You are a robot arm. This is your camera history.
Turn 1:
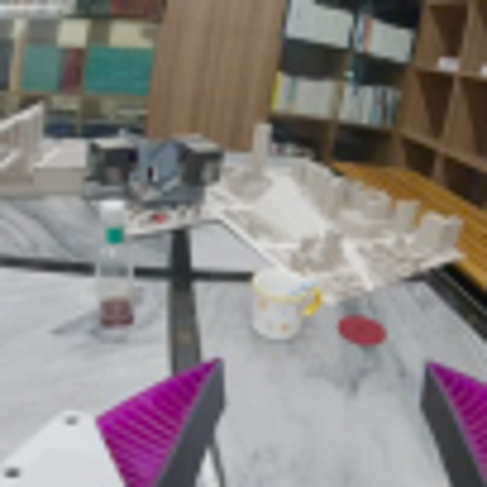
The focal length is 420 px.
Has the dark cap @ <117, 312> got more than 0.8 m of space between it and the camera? no
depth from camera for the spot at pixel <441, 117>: 2.75 m
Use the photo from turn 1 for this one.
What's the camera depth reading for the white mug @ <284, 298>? 0.66 m
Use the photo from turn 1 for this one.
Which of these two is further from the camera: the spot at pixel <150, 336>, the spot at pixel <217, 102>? the spot at pixel <217, 102>
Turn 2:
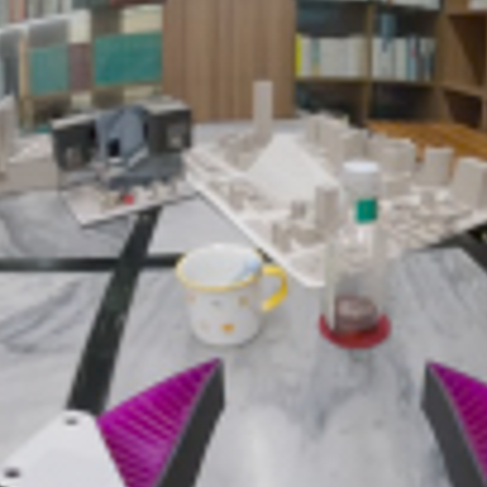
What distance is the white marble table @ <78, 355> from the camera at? 0.48 m
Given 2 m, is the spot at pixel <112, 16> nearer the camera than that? no
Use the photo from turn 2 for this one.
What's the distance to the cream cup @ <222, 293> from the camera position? 0.45 m
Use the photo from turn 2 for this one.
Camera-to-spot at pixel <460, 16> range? 2.09 m
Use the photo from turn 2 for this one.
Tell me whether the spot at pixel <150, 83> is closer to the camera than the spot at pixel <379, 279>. no
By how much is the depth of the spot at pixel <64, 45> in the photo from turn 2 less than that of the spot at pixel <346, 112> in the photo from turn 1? 0.52 m
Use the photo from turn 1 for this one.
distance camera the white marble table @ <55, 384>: 0.53 m
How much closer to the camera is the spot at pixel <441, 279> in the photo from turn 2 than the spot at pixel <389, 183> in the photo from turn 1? 1.53 m
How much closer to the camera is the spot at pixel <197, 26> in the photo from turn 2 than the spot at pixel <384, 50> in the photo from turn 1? 0.35 m
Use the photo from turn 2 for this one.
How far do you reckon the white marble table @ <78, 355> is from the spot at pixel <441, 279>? 0.52 m
